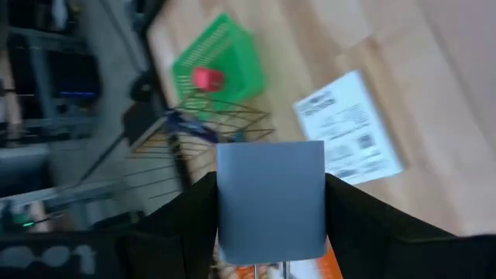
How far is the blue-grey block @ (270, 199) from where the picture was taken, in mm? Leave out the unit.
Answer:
90
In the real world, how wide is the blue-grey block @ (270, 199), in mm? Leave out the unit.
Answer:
39
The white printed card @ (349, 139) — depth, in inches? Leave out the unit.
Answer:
11.1
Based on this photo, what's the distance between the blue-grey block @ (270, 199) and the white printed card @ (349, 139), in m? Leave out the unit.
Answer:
0.220
